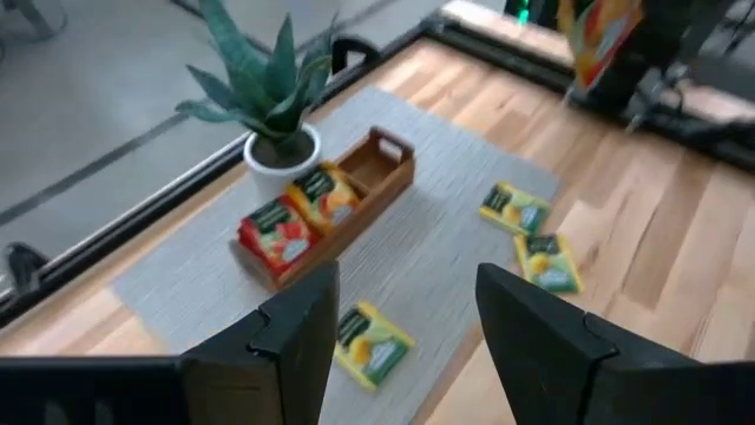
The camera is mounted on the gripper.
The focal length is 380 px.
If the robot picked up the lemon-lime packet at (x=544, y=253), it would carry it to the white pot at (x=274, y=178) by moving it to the left in the frame.
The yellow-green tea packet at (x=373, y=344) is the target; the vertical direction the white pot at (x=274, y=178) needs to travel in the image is down.
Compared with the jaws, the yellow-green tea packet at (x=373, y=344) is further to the left in the image.
